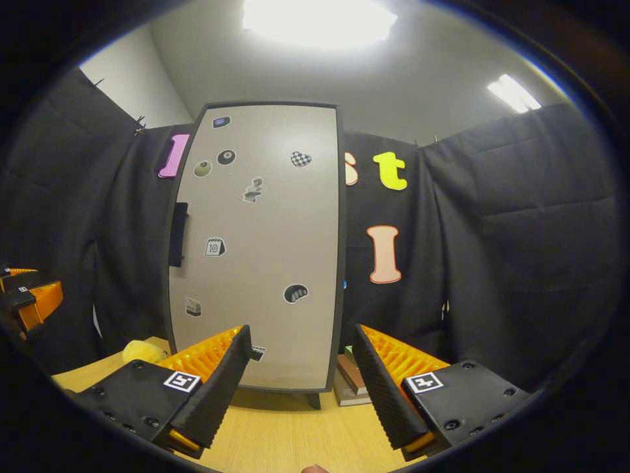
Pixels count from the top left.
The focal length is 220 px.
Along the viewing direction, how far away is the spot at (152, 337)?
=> 69.8cm.
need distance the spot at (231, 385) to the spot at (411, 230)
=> 107.0cm.
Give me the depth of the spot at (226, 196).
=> 40.4cm.
